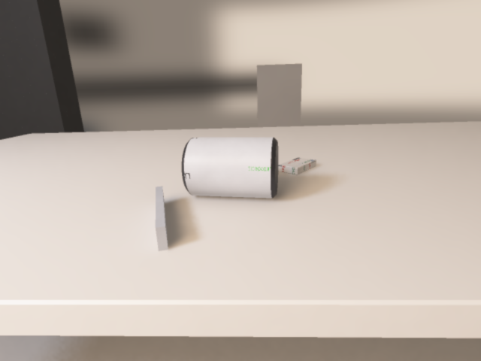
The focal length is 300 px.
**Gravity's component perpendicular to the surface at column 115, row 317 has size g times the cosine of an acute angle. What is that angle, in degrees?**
90°

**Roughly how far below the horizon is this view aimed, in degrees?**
17°

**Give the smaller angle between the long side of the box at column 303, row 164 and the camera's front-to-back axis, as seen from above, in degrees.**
41°

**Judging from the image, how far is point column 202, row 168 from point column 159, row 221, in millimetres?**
98 millimeters

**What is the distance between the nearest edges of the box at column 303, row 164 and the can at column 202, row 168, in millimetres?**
70 millimeters

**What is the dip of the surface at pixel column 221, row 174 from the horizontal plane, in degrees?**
88°

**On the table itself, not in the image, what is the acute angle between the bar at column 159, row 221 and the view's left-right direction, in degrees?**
75°

